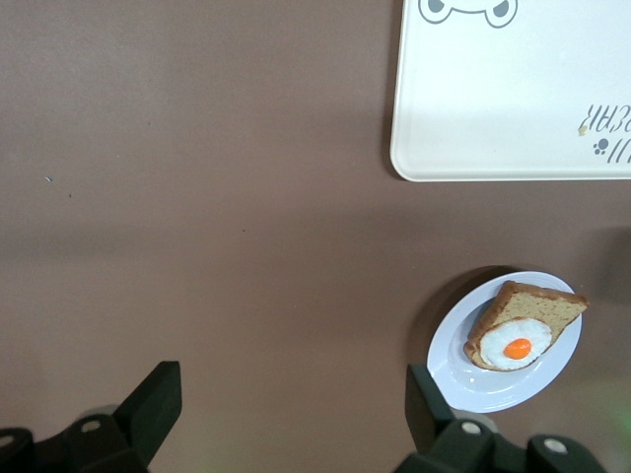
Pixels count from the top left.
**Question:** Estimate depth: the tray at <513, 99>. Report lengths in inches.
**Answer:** 16.2 in or so.

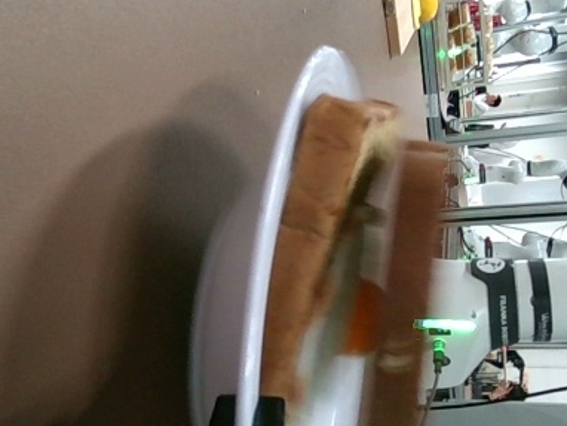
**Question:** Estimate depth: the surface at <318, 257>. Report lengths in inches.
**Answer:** 6.3 in or so.

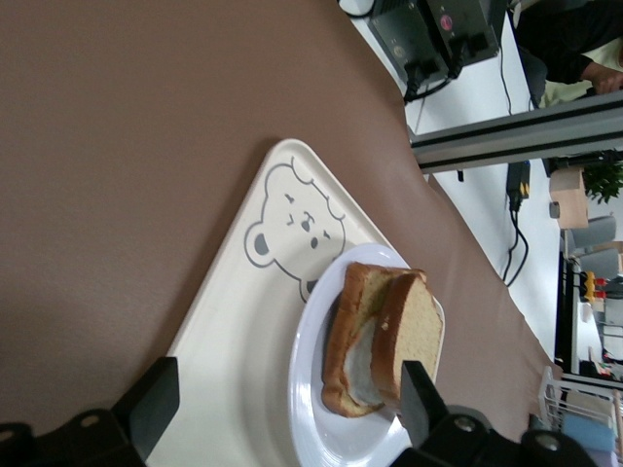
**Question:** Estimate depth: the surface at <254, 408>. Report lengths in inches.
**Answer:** 11.1 in or so.

